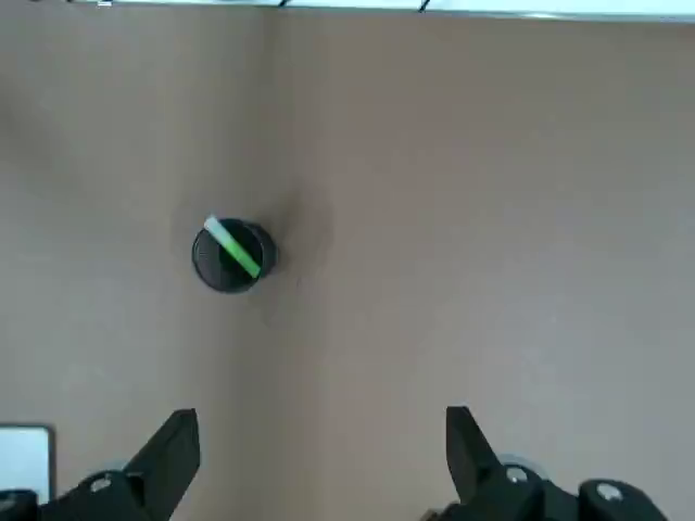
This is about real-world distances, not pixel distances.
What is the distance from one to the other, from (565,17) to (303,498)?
2.560 ft

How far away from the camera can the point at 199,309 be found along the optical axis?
1.977ft

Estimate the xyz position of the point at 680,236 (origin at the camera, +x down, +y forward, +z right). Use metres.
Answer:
(-0.037, 0.590, 0.469)

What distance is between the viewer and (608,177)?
58.7cm

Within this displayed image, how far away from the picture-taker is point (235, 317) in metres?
0.603

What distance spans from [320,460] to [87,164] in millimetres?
543

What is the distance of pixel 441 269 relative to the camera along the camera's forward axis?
596mm

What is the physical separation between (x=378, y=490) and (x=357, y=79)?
591mm

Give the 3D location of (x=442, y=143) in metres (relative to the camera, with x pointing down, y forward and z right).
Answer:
(-0.166, 0.587, 0.131)

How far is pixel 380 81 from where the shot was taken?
1.913 ft

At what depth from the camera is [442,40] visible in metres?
0.580

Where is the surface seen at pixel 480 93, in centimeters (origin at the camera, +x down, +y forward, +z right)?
(-23.5, 58.3, 18.3)

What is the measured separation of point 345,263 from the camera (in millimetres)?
597

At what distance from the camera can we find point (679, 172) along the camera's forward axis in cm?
58.5

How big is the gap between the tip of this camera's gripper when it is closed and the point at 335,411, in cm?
48.1

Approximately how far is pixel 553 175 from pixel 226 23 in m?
0.504

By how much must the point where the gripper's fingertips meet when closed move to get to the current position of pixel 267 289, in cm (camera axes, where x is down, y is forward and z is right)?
(-1.6, 44.4, -10.7)

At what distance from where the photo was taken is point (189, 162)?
59.2cm

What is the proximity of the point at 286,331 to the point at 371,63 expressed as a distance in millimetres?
396

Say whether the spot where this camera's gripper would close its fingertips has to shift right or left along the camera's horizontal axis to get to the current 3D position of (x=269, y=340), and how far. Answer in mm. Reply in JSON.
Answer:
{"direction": "left", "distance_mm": 105}

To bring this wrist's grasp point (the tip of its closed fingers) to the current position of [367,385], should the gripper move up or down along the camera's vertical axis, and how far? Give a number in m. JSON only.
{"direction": "down", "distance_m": 0.124}

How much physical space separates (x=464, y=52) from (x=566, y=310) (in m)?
0.392
